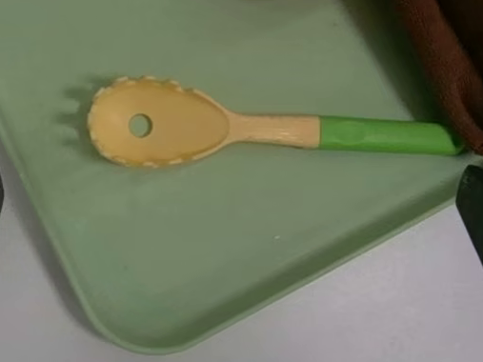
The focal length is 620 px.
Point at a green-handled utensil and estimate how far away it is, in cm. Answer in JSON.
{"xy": [157, 124], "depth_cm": 25.2}
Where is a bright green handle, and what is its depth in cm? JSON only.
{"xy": [348, 133], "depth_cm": 26.7}
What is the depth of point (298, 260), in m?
0.276
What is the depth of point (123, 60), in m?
0.259
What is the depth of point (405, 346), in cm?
29.0
